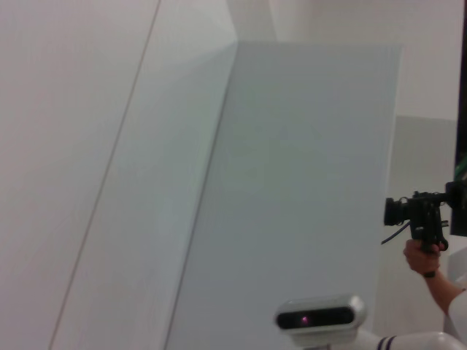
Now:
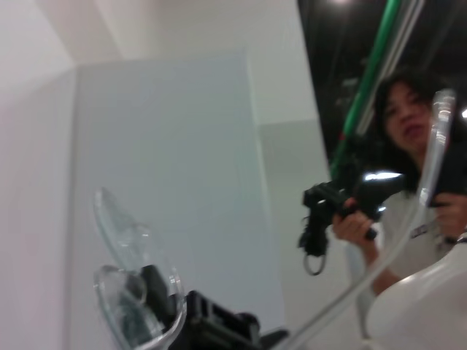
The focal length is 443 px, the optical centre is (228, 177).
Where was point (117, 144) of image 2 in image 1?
[260, 119]
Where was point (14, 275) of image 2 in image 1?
[165, 215]
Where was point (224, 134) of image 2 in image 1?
[360, 129]
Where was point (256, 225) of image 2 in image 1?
[372, 222]
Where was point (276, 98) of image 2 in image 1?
[417, 91]
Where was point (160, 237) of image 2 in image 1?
[280, 211]
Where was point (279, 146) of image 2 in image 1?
[408, 142]
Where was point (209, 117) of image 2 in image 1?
[349, 110]
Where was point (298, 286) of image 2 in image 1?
[395, 285]
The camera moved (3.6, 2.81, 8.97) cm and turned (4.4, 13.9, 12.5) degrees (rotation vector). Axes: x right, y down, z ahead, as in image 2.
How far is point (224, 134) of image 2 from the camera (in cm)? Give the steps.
Same point in image 1: (360, 129)
Lens distortion: small
Without the rotation = (360, 129) rotated by (-4.4, -13.9, -12.5) degrees = (240, 150)
Disparity in x = 240 - 224 = 16 px
Pixels from centre = 240 - 228 = 12 px
Depth = (focal length * move right - pixels from centre * move ahead) / disparity = (443 * 3.6 - 12 * 8.97) / 16 = (1594.8 - 107.64) / 16 = 1487.16 / 16 = 92.9 cm
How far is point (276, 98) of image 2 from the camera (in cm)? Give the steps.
Same point in image 1: (417, 91)
Lens distortion: small
Without the rotation = (417, 91) rotated by (-4.4, -13.9, -12.5) degrees = (282, 105)
Disparity in y = 105 - 98 = 7 px, too small to triangulate
Depth by eye: about 228.7 cm
